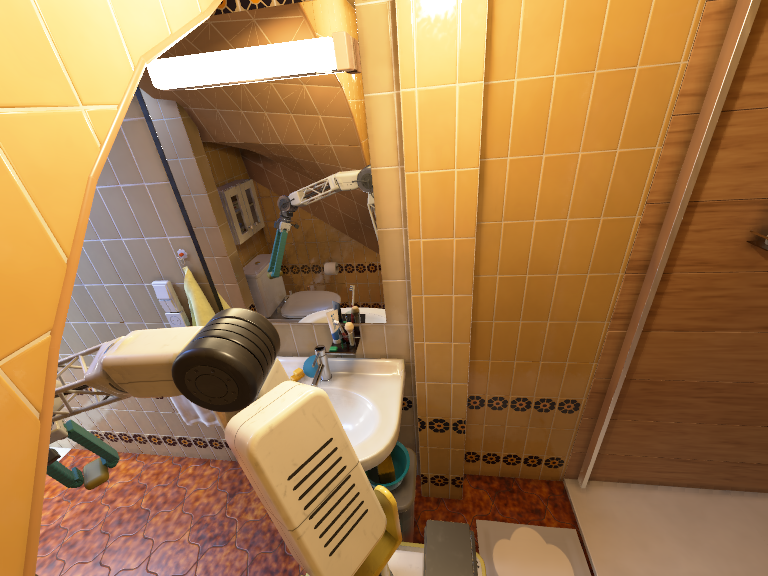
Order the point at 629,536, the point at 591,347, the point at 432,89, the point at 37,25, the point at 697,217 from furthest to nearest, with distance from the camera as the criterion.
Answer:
the point at 629,536 > the point at 591,347 > the point at 697,217 > the point at 432,89 > the point at 37,25

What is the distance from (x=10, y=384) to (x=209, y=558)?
1765mm

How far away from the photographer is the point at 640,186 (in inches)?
39.02

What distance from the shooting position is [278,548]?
1557mm

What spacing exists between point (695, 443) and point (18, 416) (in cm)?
214.4

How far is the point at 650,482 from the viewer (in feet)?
5.339

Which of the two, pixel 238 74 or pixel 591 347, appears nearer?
pixel 238 74

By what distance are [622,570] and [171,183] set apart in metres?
2.292

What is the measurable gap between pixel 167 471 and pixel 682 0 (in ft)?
9.483

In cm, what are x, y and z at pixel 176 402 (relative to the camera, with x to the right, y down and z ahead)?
(-100.3, 55.3, 160.5)

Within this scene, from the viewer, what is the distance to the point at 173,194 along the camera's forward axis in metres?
1.174

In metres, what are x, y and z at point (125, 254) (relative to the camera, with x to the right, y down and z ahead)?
(-1.035, -0.134, 1.330)

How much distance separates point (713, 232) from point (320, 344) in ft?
4.649

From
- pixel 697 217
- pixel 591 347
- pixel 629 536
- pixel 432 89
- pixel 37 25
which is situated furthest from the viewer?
pixel 629 536

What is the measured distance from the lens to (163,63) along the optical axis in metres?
0.897

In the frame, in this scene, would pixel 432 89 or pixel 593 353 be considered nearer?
pixel 432 89

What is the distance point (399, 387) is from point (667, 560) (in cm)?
133.0

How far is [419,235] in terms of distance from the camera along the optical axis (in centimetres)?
101.5

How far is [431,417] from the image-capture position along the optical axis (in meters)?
1.408

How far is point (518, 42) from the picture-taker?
33.99 inches

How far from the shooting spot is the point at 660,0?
0.790 metres

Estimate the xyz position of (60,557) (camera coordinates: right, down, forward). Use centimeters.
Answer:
(-156.1, 130.1, 160.3)

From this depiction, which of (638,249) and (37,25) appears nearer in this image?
(37,25)
